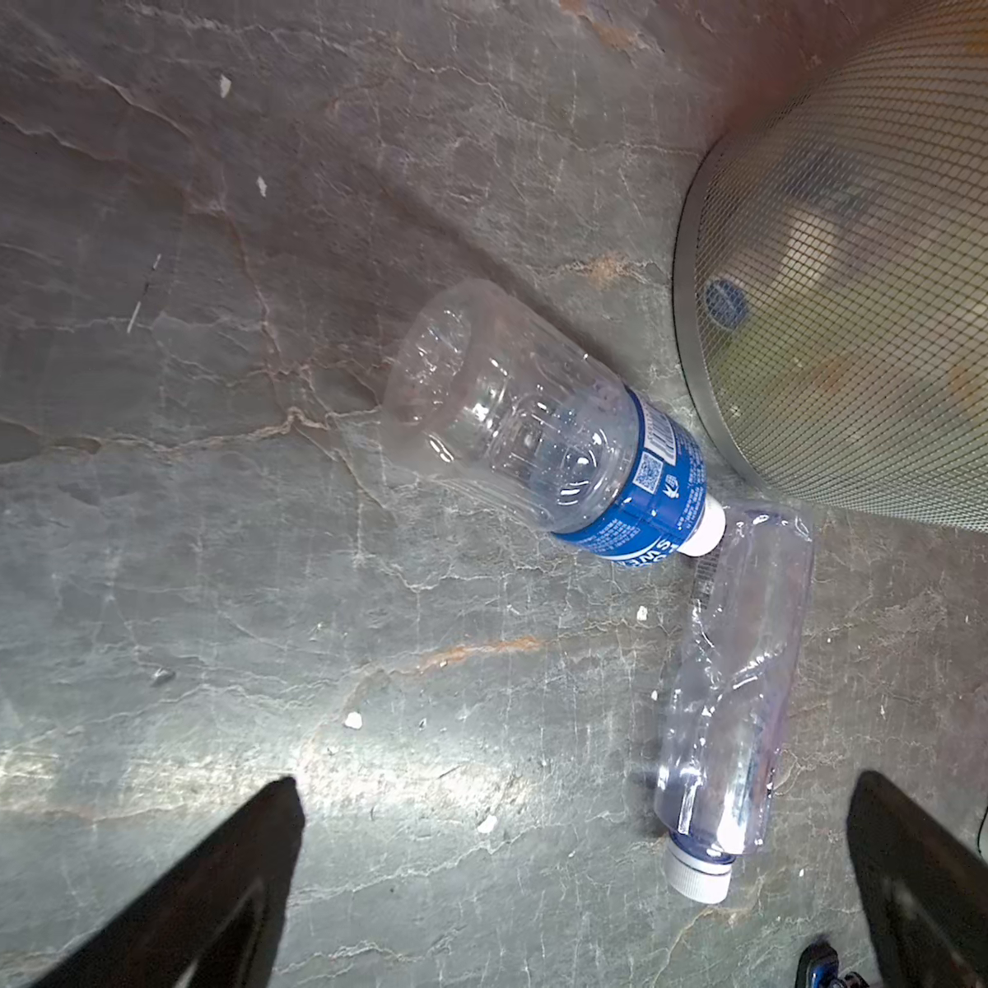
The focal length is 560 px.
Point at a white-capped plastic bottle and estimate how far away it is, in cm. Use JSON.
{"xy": [725, 705], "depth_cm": 26.2}
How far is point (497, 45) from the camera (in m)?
0.229
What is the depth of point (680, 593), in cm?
30.2
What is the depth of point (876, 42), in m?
0.219
